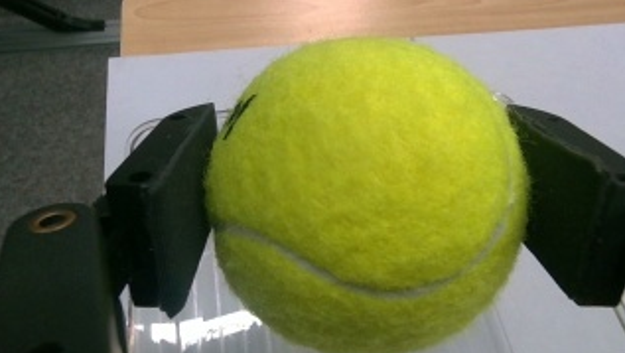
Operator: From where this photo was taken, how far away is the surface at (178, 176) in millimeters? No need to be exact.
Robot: 85
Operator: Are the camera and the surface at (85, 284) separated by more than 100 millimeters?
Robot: No
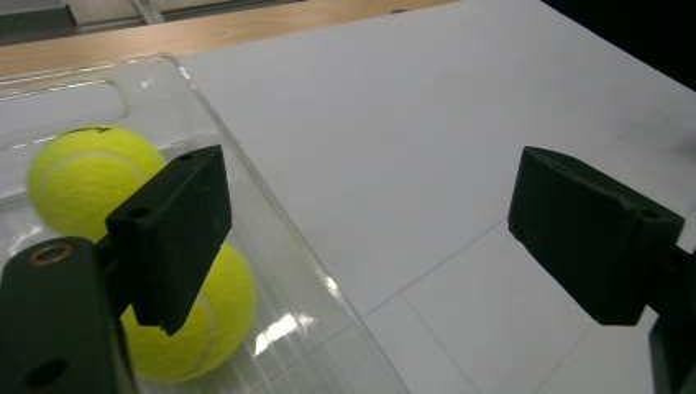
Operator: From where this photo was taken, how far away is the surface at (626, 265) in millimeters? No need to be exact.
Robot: 68
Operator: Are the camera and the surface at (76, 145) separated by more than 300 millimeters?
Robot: No
